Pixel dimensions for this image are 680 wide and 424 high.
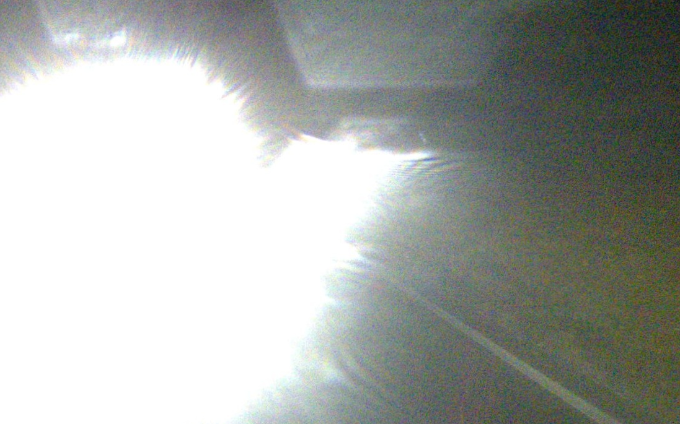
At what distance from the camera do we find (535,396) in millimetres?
13948

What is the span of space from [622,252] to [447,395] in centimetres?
1128

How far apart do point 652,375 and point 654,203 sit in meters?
12.0

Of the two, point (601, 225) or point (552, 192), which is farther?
point (552, 192)

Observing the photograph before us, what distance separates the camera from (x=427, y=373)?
1541 centimetres

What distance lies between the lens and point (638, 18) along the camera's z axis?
116ft

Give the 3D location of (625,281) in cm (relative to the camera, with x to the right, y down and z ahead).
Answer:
(304, 73, 2268)

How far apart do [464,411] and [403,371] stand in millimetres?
2404

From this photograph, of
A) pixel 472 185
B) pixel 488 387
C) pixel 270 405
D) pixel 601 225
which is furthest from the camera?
pixel 472 185

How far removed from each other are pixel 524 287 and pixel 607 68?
47.4 feet

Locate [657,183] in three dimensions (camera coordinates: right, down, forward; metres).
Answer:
(4.31, -0.39, 28.90)

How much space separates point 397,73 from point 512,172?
3310cm

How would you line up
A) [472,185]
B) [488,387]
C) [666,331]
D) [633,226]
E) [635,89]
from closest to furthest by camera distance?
1. [488,387]
2. [666,331]
3. [633,226]
4. [635,89]
5. [472,185]

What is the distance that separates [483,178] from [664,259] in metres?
26.8

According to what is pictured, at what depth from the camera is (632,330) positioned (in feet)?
60.3

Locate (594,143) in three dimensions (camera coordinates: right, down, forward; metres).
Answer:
(4.34, -1.15, 36.32)

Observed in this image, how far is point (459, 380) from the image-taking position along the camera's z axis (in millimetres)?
14855

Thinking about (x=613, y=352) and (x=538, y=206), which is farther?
(x=538, y=206)

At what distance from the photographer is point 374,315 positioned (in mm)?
20685

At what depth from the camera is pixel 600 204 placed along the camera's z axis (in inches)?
1235

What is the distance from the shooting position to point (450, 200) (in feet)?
160

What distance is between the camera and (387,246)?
35.6 metres

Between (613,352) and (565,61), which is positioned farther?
(565,61)
